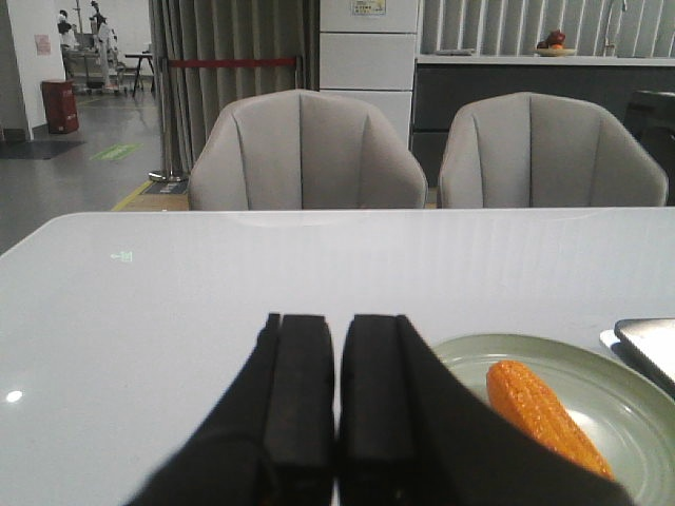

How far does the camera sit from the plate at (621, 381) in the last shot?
40.4 cm
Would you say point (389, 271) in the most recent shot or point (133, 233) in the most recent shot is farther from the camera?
point (133, 233) in the most recent shot
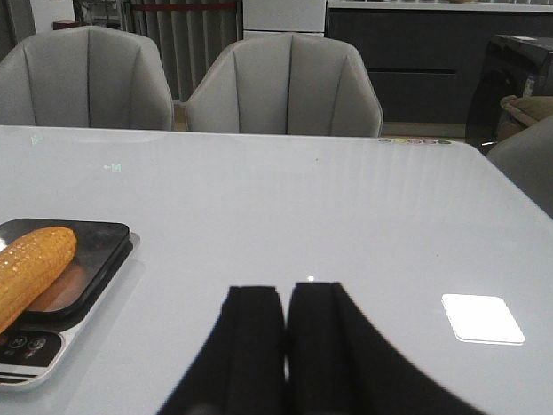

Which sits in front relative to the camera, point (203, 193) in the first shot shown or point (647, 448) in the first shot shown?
point (647, 448) in the first shot shown
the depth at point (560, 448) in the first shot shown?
30.2 cm
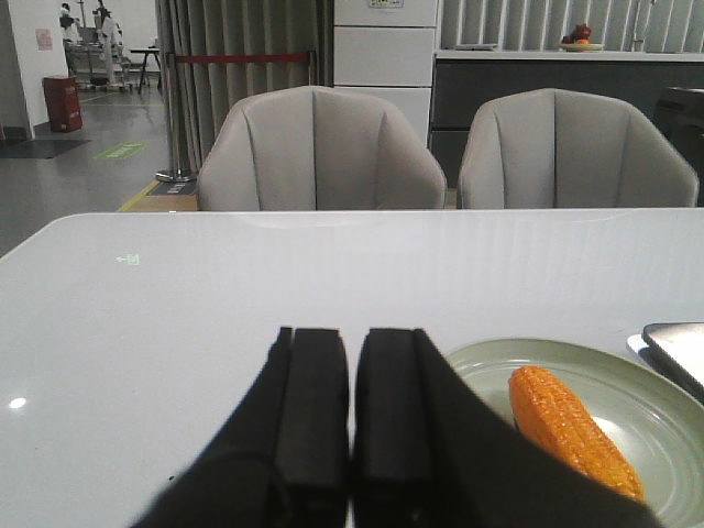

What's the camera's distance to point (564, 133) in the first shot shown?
118.0 cm
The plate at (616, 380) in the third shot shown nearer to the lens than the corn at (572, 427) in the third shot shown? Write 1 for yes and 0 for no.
0
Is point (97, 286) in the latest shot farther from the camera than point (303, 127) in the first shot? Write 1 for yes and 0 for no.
0
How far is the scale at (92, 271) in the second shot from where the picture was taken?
38.2 cm
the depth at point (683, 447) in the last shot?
35.9 cm
